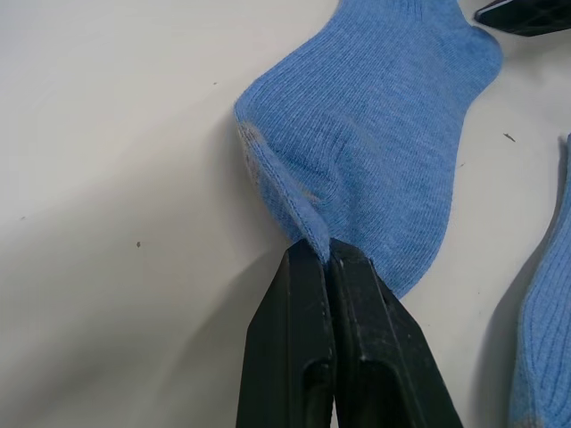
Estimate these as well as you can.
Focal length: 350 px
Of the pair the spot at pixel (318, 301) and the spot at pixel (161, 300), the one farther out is the spot at pixel (161, 300).
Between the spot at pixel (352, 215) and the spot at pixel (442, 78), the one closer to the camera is the spot at pixel (352, 215).
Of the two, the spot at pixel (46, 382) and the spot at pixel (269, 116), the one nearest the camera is the spot at pixel (46, 382).
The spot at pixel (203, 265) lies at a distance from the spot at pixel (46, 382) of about 44 mm.
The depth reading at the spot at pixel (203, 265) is 100 mm.
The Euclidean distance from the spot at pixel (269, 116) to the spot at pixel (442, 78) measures 95 mm.
